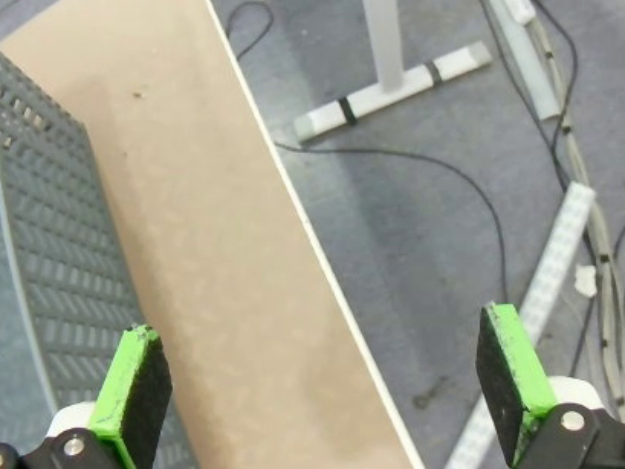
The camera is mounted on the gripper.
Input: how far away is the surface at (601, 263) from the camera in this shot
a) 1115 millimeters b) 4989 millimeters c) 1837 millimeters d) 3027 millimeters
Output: a
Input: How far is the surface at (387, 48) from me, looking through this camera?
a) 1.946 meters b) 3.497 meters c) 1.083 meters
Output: c
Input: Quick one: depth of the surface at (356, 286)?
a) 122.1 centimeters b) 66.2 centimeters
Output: a
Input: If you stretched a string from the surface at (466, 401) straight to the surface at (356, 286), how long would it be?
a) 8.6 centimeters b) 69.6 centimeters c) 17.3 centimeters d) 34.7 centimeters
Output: d
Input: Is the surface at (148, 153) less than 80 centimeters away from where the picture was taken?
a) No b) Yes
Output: b
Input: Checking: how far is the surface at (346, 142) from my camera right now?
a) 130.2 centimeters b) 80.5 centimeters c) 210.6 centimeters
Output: a
